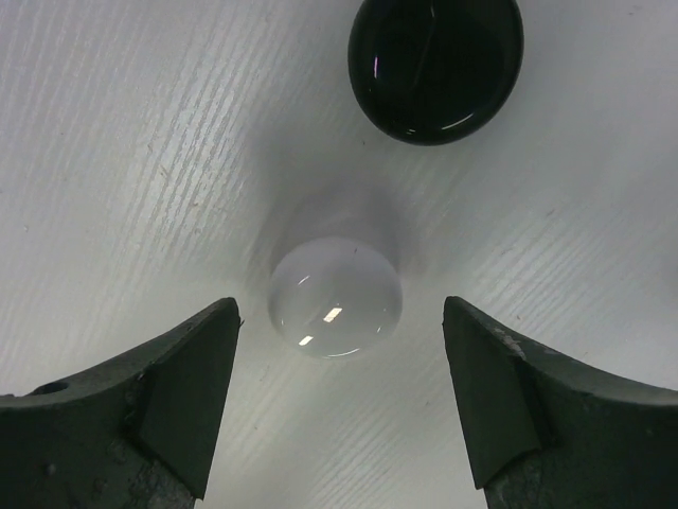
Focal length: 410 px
is the camera less than 90 millimetres away from point column 353, row 381
Return a boolean.

False

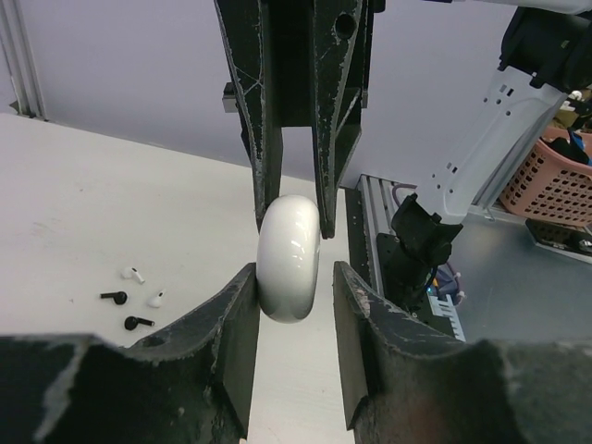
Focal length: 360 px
is the camera less than 900 millimetres away from point column 413, row 29
Return a boolean.

True

